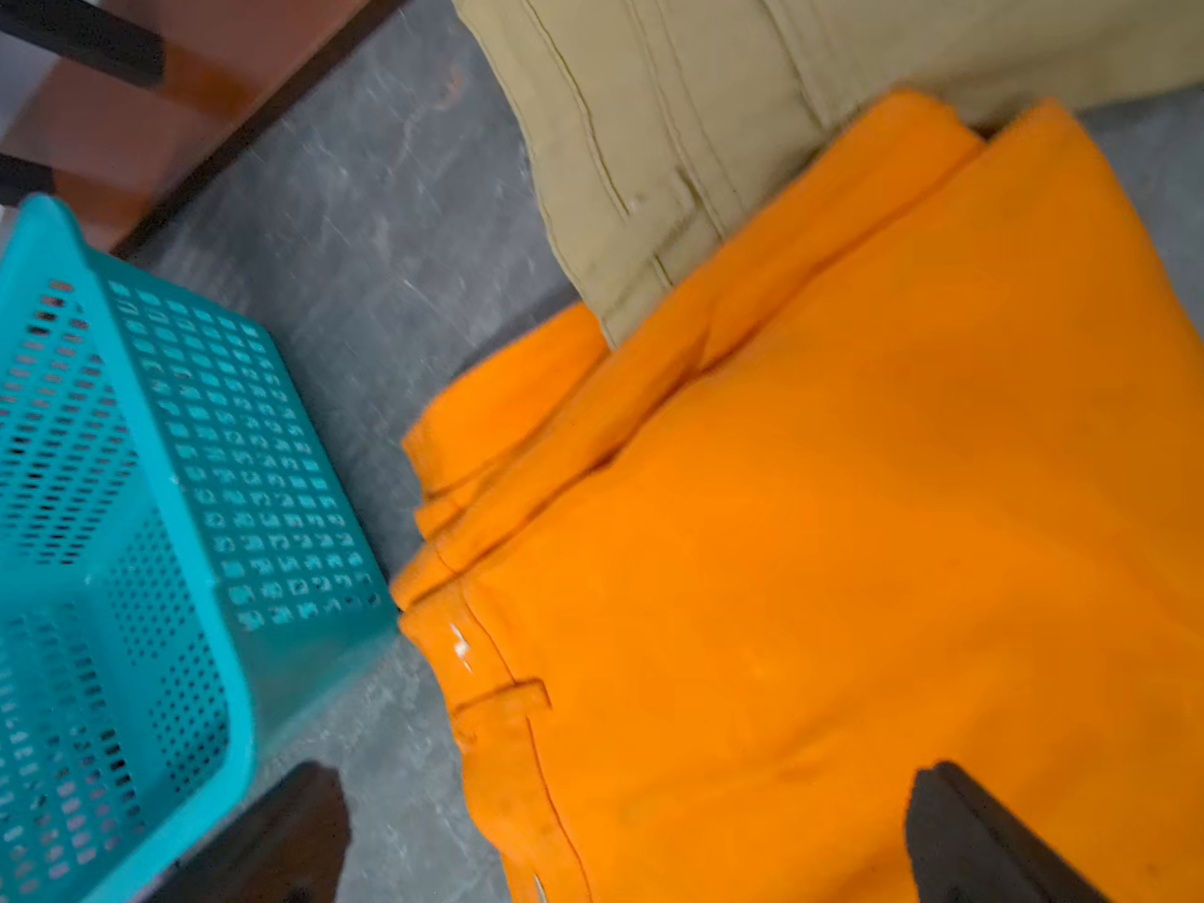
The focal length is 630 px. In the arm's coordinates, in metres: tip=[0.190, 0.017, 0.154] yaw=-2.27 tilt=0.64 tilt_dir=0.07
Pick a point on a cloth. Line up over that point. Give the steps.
Cloth: pixel (909, 514)
Spot straight below the gripper: (796, 628)
Offset right in the picture: about 0.031 m
Offset up in the picture: about 0.035 m
Picture right, in the arm's axes = (cos(yaw), sin(yaw)) = (cos(-2.27), sin(-2.27)) = (-0.644, -0.765)
Picture up, in the arm's axes = (-sin(yaw), cos(yaw)) = (0.765, -0.644)
Move = offset right * picture right + offset up * picture up = 0.031 * (-0.644, -0.765) + 0.035 * (0.765, -0.644) = (0.007, -0.046) m
Target = tip + move = (0.190, 0.017) + (0.007, -0.046) = (0.197, -0.029) m
Length of the move = sqrt(0.007^2 + (-0.046)^2) = 0.047 m
Lined up before moving (within 0.02 m)? 0.047 >= 0.02, so no
